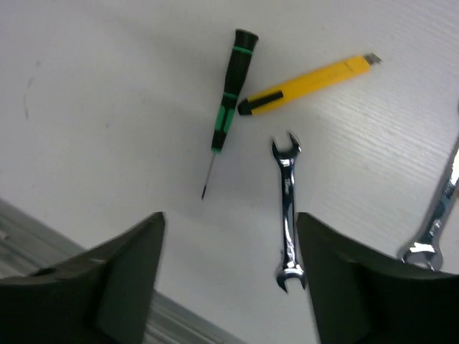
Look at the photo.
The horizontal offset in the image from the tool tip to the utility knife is 62 mm right.
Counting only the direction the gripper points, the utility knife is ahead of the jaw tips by 116 mm.
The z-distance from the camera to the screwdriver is 229 mm.
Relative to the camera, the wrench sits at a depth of 251 mm.
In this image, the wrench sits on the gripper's right.
